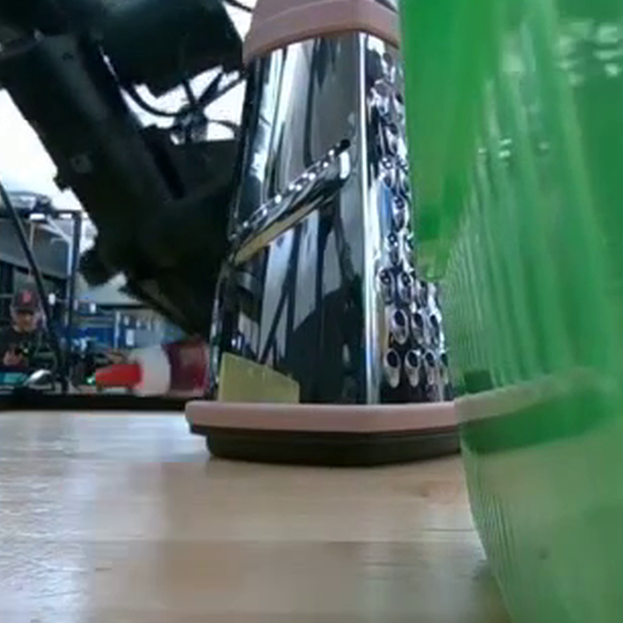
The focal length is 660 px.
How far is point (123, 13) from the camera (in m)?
0.36
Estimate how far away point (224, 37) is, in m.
0.38
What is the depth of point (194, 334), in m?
0.43
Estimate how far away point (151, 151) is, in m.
0.39
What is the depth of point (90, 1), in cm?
37.6
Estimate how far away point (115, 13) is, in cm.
36.1
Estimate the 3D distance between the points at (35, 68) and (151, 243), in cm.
11.9
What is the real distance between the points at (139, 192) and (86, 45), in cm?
8.5
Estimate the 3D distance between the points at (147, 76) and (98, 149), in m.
0.05
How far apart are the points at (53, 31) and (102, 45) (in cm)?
2.8
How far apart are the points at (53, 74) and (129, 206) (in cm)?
7.8
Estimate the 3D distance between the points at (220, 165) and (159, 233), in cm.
10.3
